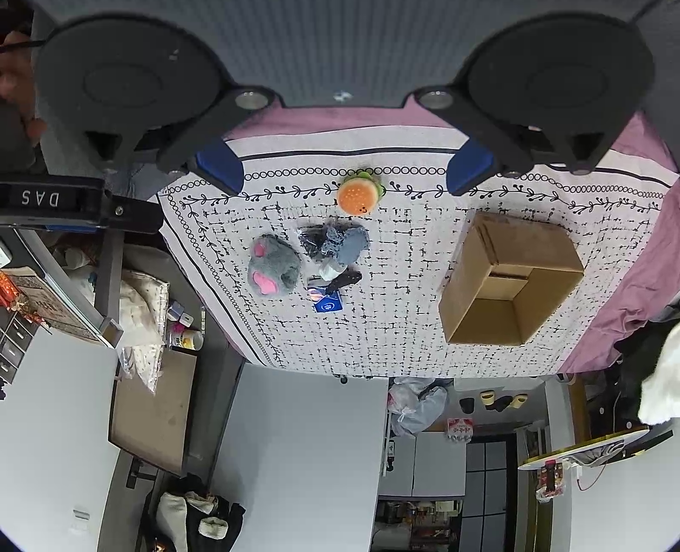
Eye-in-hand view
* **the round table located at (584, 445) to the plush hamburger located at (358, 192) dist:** 39.5 inches
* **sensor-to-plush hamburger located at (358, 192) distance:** 14.9 inches
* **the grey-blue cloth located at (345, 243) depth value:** 17.8 inches
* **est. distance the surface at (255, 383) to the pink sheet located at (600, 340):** 70.3 inches
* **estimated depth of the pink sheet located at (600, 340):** 24.6 inches
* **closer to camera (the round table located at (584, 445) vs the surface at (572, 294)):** the surface at (572, 294)
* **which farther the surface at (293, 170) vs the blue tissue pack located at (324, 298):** the blue tissue pack located at (324, 298)
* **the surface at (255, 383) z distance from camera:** 71.3 inches
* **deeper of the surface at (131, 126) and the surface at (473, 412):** the surface at (473, 412)
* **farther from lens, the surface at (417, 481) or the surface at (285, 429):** the surface at (417, 481)
